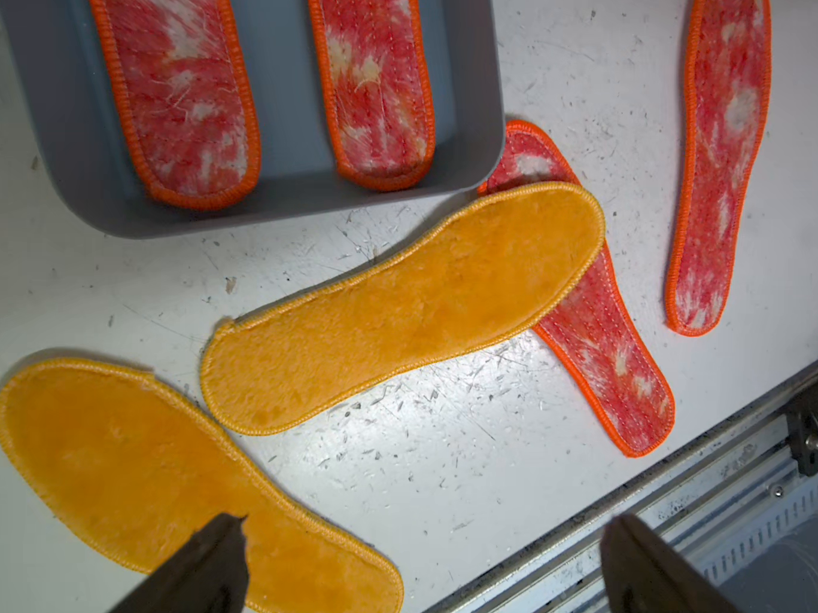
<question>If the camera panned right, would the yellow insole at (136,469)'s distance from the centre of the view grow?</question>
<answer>Yes.</answer>
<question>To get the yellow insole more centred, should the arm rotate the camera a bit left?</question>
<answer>Yes.</answer>
